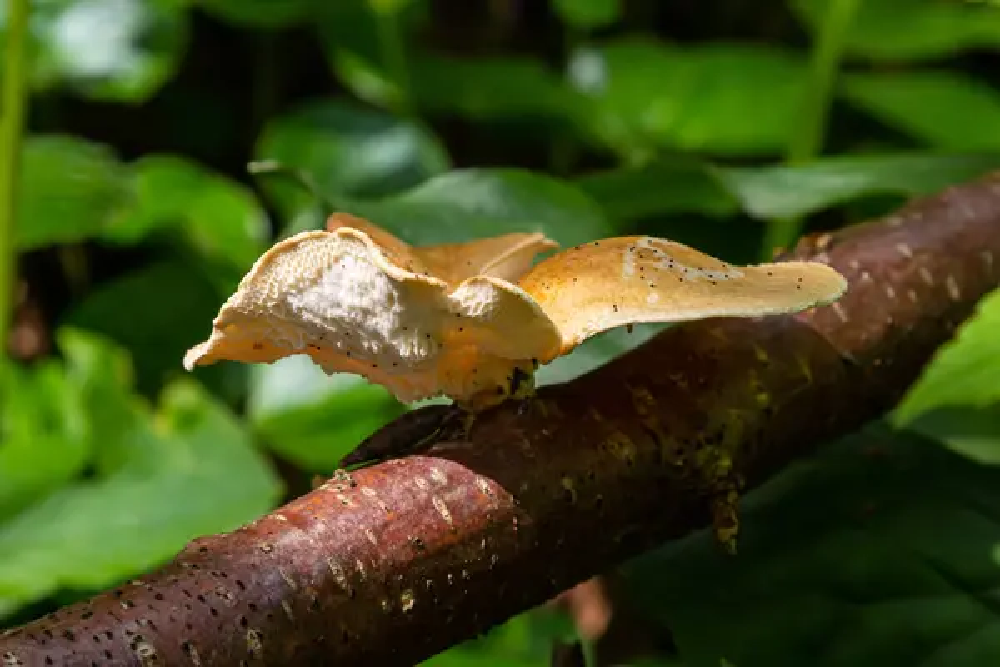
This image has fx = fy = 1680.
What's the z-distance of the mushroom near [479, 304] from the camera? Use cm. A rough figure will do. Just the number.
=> 19
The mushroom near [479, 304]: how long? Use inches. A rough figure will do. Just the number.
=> 3
